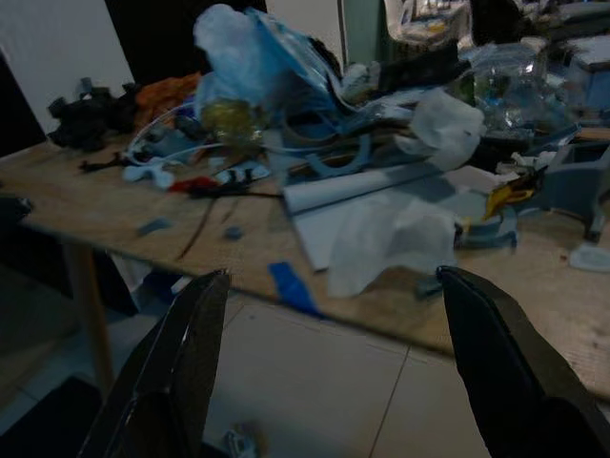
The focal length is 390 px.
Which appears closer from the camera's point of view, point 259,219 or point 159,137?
point 259,219

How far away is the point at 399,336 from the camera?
21.7cm

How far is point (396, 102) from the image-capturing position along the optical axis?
36.3 cm

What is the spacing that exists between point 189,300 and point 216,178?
328 mm

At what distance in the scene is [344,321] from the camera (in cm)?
23.1

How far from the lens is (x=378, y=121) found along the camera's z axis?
36.1cm

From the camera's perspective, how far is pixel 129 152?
0.520 m

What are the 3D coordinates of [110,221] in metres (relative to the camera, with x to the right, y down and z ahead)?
(-0.190, 0.000, 0.384)

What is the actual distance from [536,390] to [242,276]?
0.224m

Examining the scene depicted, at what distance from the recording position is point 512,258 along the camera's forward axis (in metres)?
0.249

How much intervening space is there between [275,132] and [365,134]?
0.127m

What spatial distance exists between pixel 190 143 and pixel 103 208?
14.7 centimetres

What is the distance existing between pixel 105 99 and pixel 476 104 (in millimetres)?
568

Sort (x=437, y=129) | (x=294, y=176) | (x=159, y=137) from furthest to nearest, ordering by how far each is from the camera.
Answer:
(x=159, y=137) → (x=294, y=176) → (x=437, y=129)

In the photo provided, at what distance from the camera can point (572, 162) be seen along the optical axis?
285 mm

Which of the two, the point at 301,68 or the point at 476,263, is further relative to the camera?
the point at 301,68

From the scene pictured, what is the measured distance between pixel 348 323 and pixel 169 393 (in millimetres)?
174

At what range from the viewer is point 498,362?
76 millimetres

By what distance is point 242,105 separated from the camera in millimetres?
469

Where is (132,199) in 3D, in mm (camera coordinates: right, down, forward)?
(-183, -23, 418)

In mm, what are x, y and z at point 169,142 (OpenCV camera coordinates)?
(-177, -104, 515)

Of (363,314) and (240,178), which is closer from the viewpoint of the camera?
(363,314)

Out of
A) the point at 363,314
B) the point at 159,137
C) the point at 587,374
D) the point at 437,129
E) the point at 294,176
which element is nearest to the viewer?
the point at 587,374
